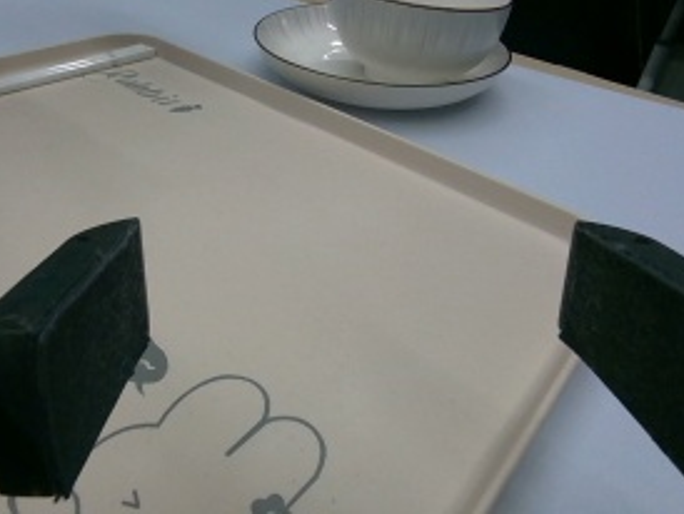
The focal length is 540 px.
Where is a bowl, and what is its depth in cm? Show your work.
Pixel: (418, 16)
Endpoints: (335, 22), (505, 22)
Size in the image = 505 - 335 = 170 px
Real size ≈ 10.4 cm
Depth = focal length · real size / size in the image = 540 · 10.4 / 170 = 33.0 cm
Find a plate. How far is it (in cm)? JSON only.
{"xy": [295, 36], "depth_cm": 41.5}
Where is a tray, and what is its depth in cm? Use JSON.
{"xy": [343, 387], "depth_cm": 17.6}
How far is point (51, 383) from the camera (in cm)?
6.6
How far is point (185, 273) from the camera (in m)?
0.217
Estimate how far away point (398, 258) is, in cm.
23.1
